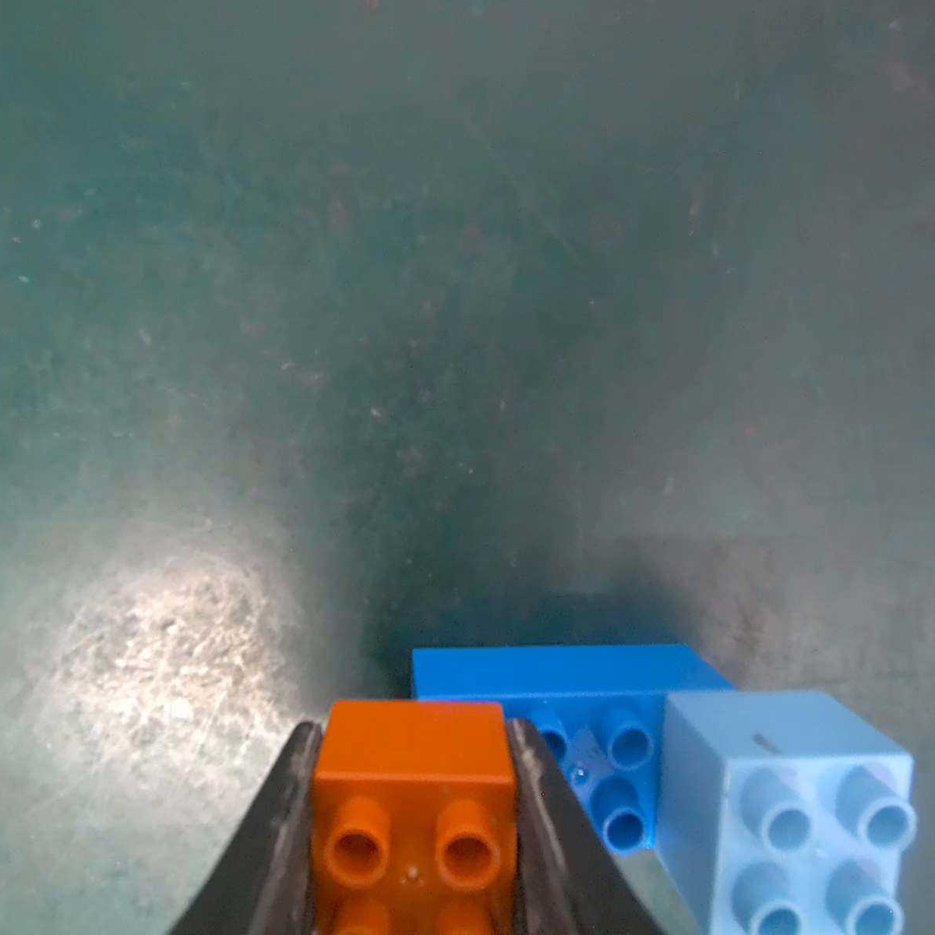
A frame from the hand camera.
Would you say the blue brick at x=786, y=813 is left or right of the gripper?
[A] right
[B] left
[A]
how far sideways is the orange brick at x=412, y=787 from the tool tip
right by 0.1 inches
